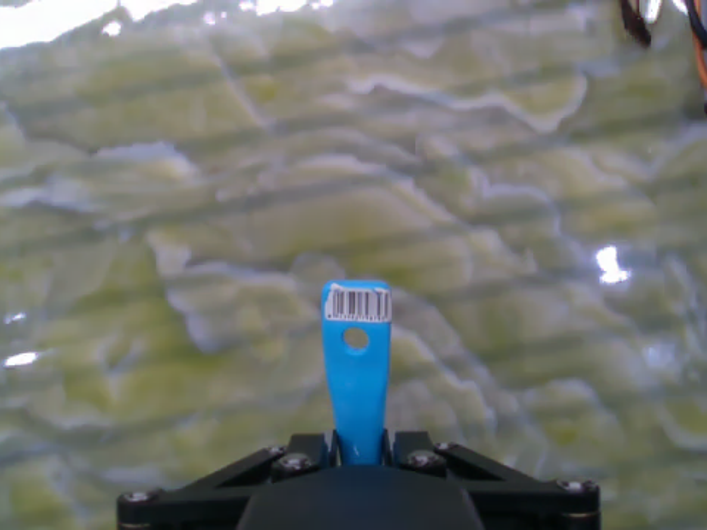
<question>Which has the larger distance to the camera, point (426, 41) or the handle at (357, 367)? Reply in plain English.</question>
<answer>In terms of distance to the camera, between point (426, 41) and the handle at (357, 367) the larger belongs to point (426, 41).</answer>
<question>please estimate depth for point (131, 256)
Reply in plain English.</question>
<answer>The distance from the camera to point (131, 256) is 40.0 cm.</answer>
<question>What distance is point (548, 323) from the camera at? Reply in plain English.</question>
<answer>The range from the camera to point (548, 323) is 39.3 cm.</answer>
